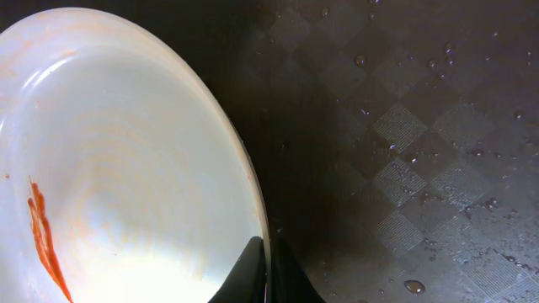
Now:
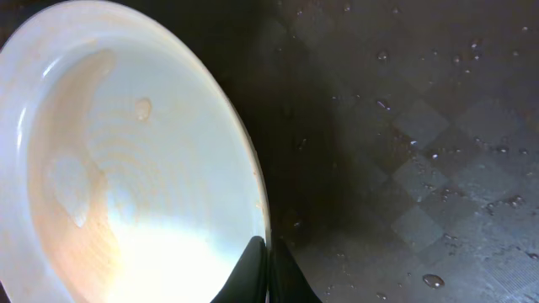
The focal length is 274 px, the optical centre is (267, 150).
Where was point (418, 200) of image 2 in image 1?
[398, 205]
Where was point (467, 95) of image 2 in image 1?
[443, 99]
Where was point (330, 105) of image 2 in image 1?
[309, 110]
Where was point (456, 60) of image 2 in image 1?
[432, 64]
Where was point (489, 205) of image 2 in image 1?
[467, 209]
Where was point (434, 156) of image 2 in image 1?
[414, 160]
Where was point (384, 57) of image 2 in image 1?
[362, 62]
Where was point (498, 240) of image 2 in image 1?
[477, 243]
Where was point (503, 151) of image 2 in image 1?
[478, 154]
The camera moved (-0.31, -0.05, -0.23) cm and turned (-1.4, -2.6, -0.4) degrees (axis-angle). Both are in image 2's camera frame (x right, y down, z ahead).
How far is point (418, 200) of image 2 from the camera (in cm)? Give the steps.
In image 1: (398, 205)
Lens distortion: small
Corrected for the turn = (398, 205) rotated by (1.4, 2.6, 0.4) degrees = (413, 200)
Disparity in x = 413 - 418 = -5 px, too small to triangulate
Estimated depth ~ 9.1 cm
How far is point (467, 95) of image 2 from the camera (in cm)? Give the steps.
In image 1: (443, 99)
Lens distortion: small
Corrected for the turn = (443, 99) rotated by (1.4, 2.6, 0.4) degrees = (462, 92)
Disparity in x = 462 - 467 = -5 px, too small to triangulate
Estimated depth ~ 8.3 cm
